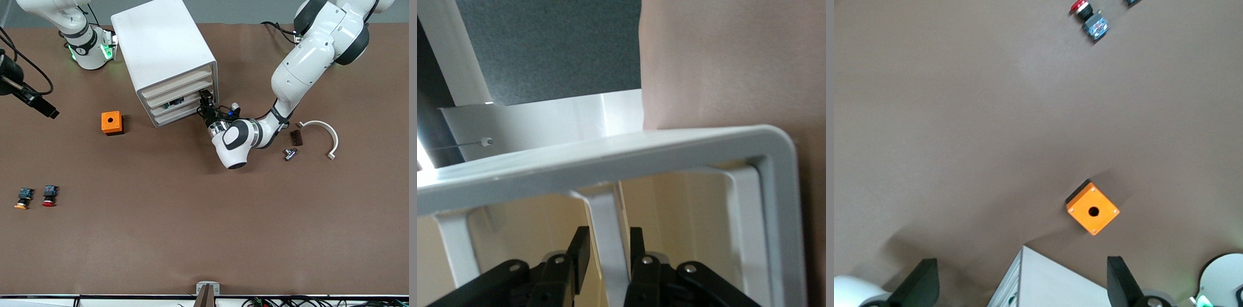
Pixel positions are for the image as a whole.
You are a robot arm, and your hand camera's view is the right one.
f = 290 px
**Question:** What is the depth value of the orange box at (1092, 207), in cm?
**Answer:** 57.2 cm

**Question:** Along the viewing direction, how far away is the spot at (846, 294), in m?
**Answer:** 0.506 m

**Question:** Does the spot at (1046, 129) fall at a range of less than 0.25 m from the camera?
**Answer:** no

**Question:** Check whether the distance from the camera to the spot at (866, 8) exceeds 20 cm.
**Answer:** yes

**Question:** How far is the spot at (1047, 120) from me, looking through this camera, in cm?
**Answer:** 59.3 cm

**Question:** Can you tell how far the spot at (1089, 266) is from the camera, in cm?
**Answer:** 65.4 cm

